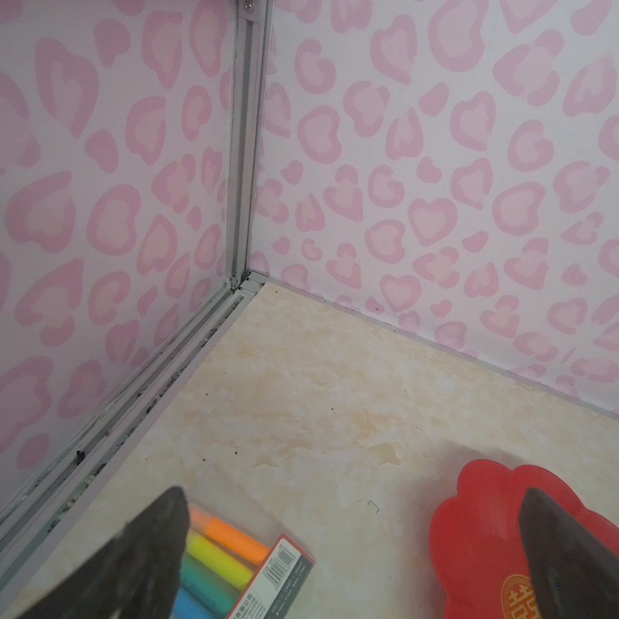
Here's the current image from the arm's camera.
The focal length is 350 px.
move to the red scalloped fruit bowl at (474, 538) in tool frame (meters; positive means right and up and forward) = (0.139, -0.291, 0.171)
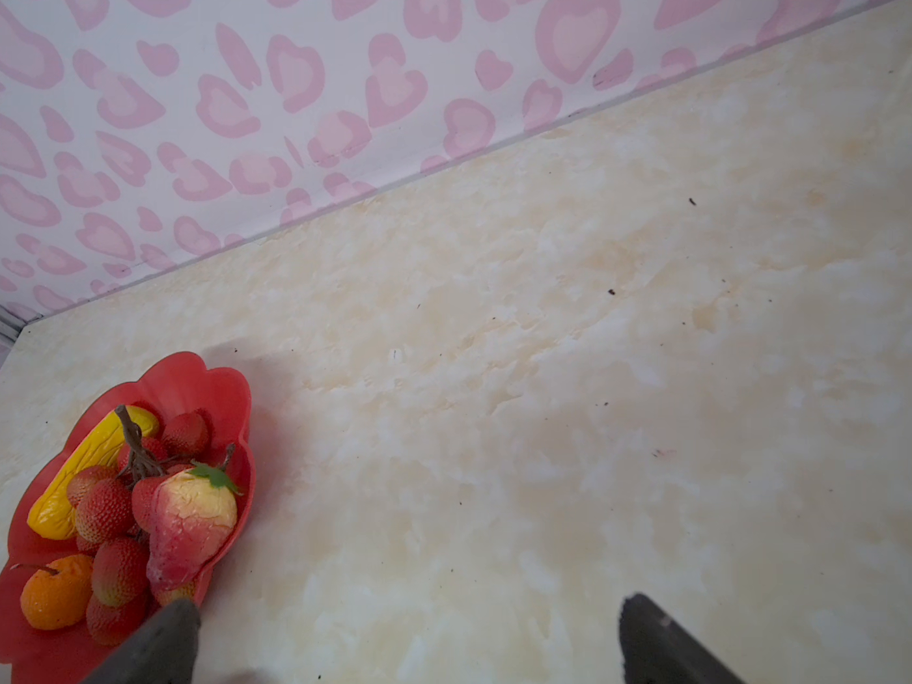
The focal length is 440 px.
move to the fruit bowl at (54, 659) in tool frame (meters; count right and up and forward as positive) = (-0.244, -0.220, 0.130)
